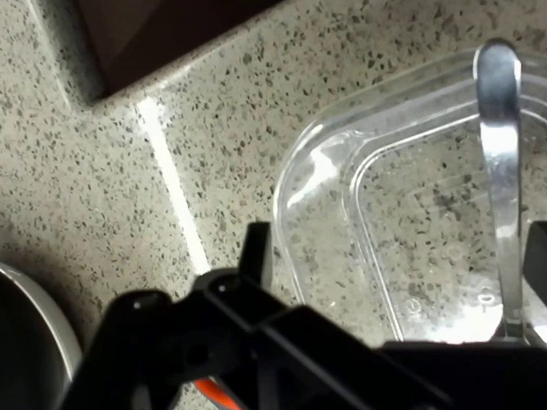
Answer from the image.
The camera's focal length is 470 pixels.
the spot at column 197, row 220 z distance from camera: 11.5 inches
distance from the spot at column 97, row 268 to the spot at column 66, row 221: 1.6 inches
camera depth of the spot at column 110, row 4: 15.1 inches
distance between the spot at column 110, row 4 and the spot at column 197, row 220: 8.2 inches
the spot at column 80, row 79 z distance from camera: 12.9 inches
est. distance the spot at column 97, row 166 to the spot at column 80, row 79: 2.4 inches
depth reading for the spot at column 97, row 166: 12.8 inches
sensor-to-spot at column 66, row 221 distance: 13.8 inches
